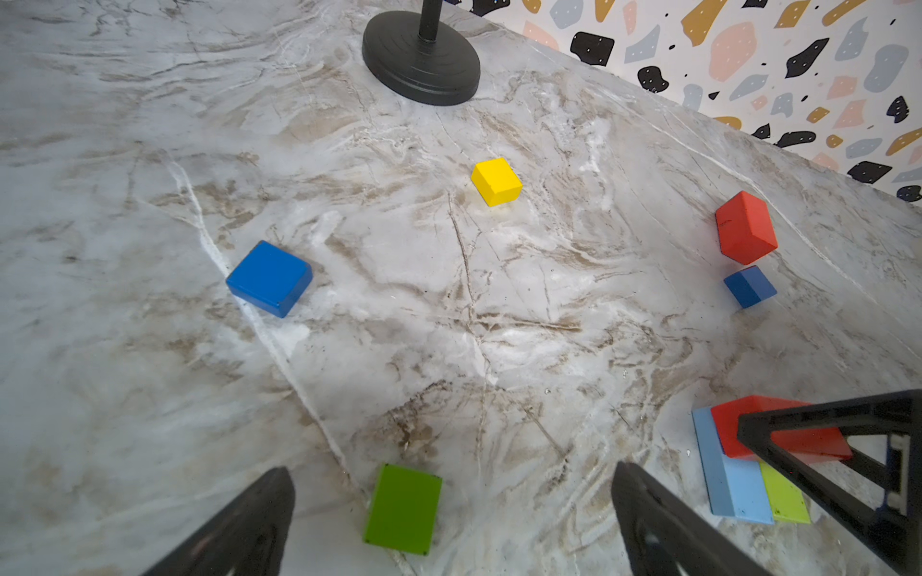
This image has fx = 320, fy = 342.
<question>A rangefinder aimed at the red block at (x=744, y=221) accidentally measured the green block at (x=405, y=502) instead. Is the resulting reading for the red block at (x=744, y=221) too high or too low?
[A] too high [B] too low</question>
<answer>[B] too low</answer>
<question>Moving the green block at (x=405, y=502) and the red block at (x=744, y=221) only sideways so that one eclipses the other as seen from the camera, which gets eclipsed, the red block at (x=744, y=221) or the green block at (x=405, y=502)?
[A] the green block [B] the red block</question>
<answer>[B] the red block</answer>
<question>Suppose the image is a map with north at the bottom. Is the green block at (x=405, y=502) north of the red block at (x=744, y=221)?
[A] no [B] yes</question>
<answer>[B] yes</answer>
<question>If you nudge a selection box from the red block at (x=744, y=221) to the yellow cube at (x=494, y=178) on this image using arrow keys, do you press left or right?
[A] right [B] left</question>
<answer>[B] left</answer>
<question>Drag the red block at (x=744, y=221) horizontally toward the nearest side edge of the frame. Which of its sides is at the back, right or left?
[A] left [B] right</question>
<answer>[A] left</answer>
